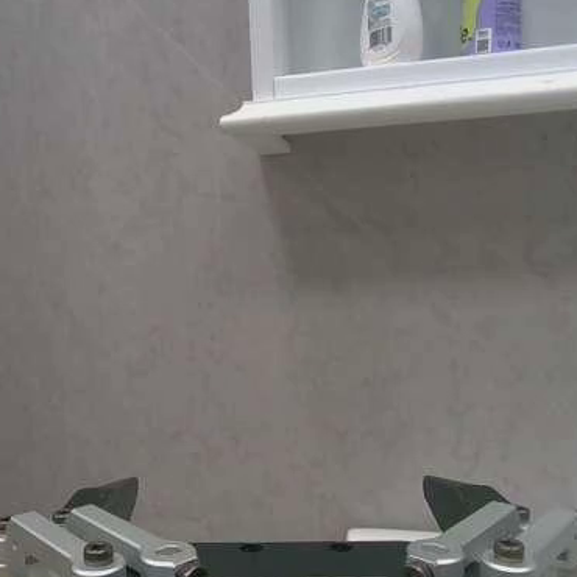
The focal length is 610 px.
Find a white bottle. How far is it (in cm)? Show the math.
Location: (392, 13)
Opposite edges: (364, 15), (421, 15)
Size in the image = 421 - 364 = 57 px
True size: about 4.2 cm
Depth = focal length * true size / size in the image = 610 * 4.2 / 57 = 44.9 cm
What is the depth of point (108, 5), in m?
0.59
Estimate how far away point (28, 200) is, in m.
0.64
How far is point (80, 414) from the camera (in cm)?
66.5
